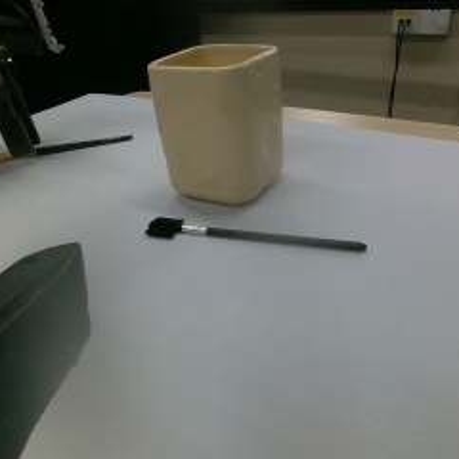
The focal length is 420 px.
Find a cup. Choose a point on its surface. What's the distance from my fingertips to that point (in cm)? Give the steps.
Where the fingertips would meet: pixel (282, 252), depth ≈ 11.2 cm
Cup: pixel (215, 81), depth ≈ 27.9 cm
Ahead = object depth - fingertip depth = 27.9 - 11.2 = 16.7 cm
Right of the fingertips ≈ -3.2 cm
Down from the fingertips ≈ -10.5 cm
Total distance = √(ahead² + right² + down²) = √(16.7² + (-3.2)² + (-10.5)²) = 20.0 cm
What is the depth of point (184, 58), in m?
0.34
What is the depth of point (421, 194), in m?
0.33
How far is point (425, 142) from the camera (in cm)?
41.8
